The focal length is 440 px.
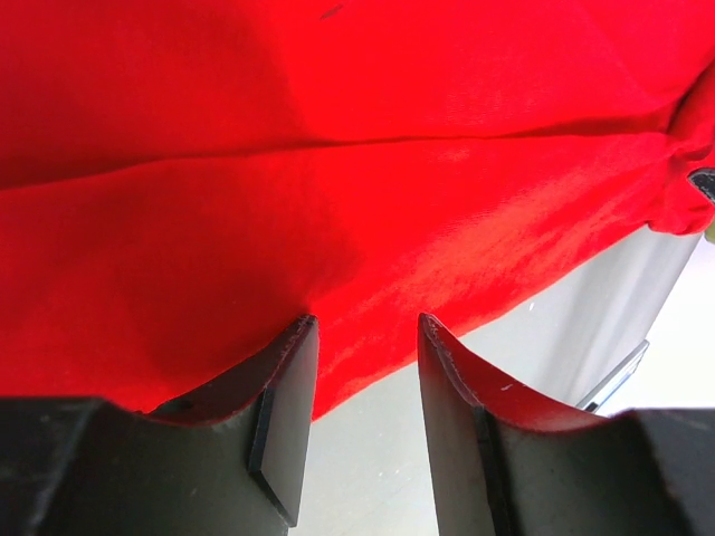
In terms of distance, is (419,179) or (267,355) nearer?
(267,355)

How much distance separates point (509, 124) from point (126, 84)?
143 millimetres

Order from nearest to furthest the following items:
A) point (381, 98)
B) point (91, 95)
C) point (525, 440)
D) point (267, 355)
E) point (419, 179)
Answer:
1. point (525, 440)
2. point (91, 95)
3. point (267, 355)
4. point (381, 98)
5. point (419, 179)

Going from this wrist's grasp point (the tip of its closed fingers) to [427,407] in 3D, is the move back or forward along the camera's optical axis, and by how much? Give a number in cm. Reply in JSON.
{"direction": "back", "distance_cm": 2.4}

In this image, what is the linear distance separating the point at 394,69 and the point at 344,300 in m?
0.078

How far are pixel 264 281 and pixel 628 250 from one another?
1.328 feet

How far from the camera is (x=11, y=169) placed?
81 mm

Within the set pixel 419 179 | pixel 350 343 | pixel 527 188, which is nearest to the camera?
pixel 419 179

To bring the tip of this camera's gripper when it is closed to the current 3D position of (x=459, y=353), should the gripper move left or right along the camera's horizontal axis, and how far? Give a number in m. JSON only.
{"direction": "right", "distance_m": 0.022}

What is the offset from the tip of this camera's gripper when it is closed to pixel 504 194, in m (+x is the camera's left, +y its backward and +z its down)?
(-0.061, -0.041, -0.051)

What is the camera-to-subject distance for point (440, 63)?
136 mm

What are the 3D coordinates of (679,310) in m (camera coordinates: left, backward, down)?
(-0.558, -0.761, 0.075)

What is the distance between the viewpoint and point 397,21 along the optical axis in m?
0.120

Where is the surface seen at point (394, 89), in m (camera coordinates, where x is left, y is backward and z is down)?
(-0.009, -0.130, -0.053)

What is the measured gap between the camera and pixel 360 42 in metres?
0.115

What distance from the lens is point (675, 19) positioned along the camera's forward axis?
0.223 meters

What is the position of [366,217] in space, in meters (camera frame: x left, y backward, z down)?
(-0.001, -0.145, -0.017)

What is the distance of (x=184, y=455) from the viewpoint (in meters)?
0.049

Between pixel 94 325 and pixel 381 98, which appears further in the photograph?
pixel 381 98

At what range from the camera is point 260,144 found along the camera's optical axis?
0.365 feet

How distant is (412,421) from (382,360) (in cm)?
9.4

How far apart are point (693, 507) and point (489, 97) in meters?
0.155

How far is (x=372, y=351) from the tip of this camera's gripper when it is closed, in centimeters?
4.3

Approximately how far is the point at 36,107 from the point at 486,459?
0.320ft

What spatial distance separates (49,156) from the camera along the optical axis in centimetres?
8.4

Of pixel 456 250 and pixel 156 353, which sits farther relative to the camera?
pixel 456 250

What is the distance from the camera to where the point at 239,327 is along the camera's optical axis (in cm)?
13.3
